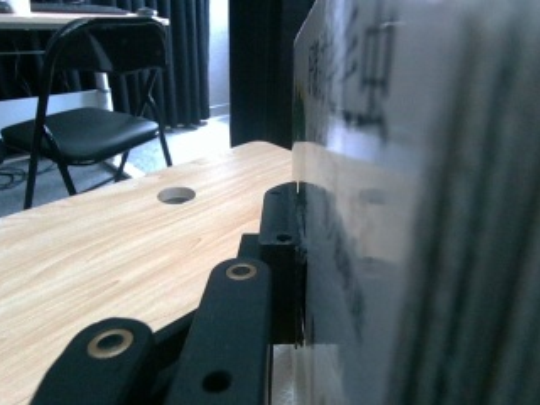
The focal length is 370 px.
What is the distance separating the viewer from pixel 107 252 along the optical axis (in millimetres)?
384

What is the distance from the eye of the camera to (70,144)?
3.515ft

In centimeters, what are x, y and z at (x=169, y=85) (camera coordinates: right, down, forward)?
(-62.5, -73.4, 232.4)

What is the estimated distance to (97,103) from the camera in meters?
1.84

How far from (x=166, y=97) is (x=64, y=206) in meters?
2.05

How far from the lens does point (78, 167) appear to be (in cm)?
183.7

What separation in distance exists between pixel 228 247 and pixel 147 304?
10.8 cm

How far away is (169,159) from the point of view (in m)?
1.43

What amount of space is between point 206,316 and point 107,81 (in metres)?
2.04

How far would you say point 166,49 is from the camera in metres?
1.23

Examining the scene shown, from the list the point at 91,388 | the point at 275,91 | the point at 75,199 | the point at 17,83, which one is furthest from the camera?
the point at 17,83

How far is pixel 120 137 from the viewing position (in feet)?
3.80

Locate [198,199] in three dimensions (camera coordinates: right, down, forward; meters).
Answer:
(-0.094, -0.003, 0.491)

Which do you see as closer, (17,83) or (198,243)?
(198,243)

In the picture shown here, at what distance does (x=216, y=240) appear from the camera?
413mm

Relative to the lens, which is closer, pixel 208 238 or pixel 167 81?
pixel 208 238

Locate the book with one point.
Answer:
(469, 203)

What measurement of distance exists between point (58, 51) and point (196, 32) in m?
1.63
